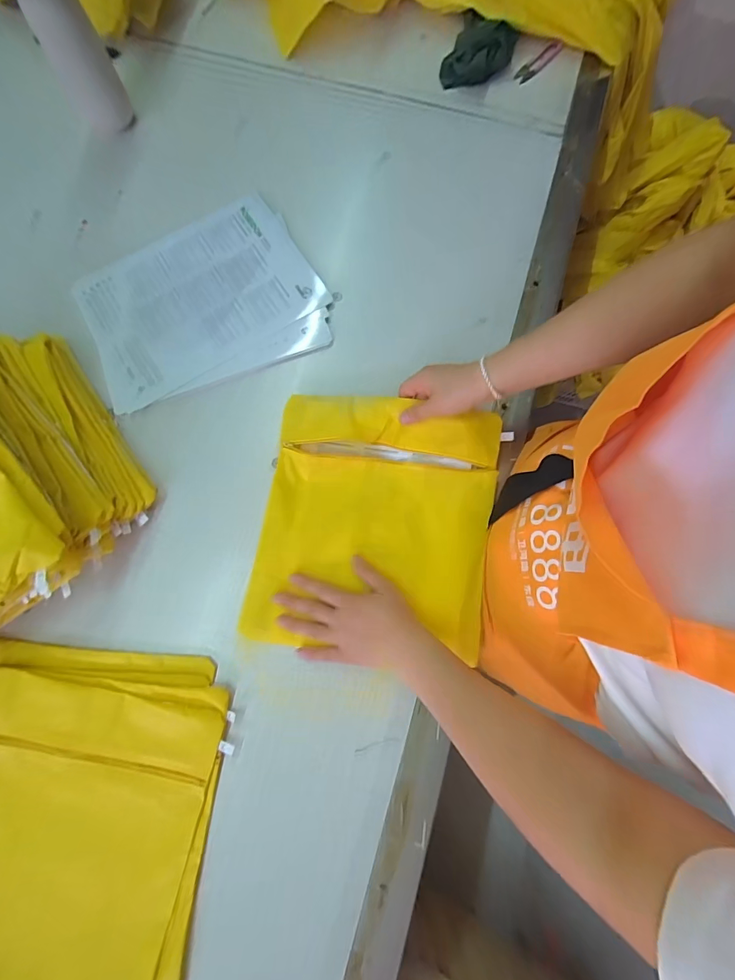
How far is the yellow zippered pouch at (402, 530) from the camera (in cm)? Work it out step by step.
Endpoints: (331, 396), (303, 645)
True size ≈ 29.0 cm
Size in the image = √((331 - 303)² + (645 - 396)²) = 251 px
Focal length ≈ 400 px
Distance = focal length × true size / size in the image = 400 × 29.0 / 251 = 46.2 cm
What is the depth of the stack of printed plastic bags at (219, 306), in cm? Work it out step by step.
Endpoints: (92, 338), (310, 264)
True size ≈ 30.3 cm
Size in the image = √((310 - 92)² + (338 - 264)²) = 230 px
Distance = focal length × true size / size in the image = 400 × 30.3 / 230 = 52.7 cm
